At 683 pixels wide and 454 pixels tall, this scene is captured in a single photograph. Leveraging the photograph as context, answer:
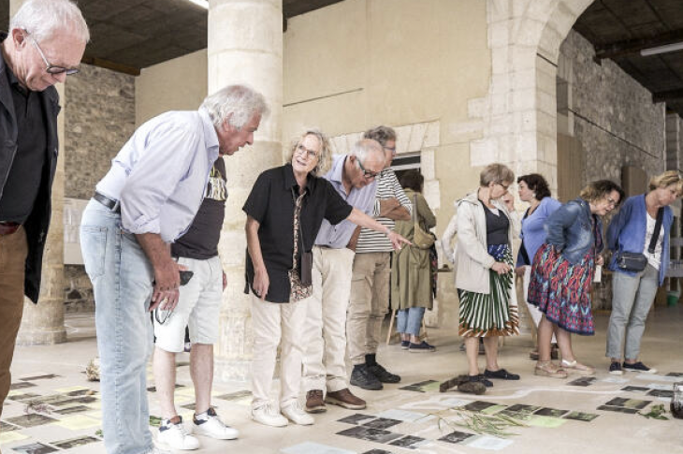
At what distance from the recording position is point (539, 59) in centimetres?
673

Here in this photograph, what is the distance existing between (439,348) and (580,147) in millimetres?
4895

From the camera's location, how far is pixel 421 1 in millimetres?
7797

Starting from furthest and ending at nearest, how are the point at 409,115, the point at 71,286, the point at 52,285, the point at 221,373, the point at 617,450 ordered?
1. the point at 71,286
2. the point at 409,115
3. the point at 52,285
4. the point at 221,373
5. the point at 617,450

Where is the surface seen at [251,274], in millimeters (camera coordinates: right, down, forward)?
(-437, 231, 3109)

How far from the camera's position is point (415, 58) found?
7.81 m

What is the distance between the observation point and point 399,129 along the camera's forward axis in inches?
313

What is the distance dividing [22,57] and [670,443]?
2.86 meters

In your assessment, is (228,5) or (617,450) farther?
(228,5)

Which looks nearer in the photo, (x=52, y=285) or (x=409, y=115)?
(x=52, y=285)

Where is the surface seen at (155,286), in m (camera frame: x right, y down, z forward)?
(-0.61, 0.20, 2.12)

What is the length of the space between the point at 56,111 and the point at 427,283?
4.19 meters

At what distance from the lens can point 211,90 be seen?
439 cm

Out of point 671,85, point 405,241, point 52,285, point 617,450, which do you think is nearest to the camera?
point 617,450

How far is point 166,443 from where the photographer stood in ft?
8.91

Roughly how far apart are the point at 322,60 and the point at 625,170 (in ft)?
20.7

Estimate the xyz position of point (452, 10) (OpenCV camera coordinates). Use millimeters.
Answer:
(1293, -2521, 7484)

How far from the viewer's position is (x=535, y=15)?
22.0ft

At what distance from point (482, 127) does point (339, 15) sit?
9.20 ft

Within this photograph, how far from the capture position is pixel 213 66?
14.3 feet

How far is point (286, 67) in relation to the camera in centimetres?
919

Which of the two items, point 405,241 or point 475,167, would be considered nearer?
point 405,241

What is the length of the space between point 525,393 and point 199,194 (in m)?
2.51
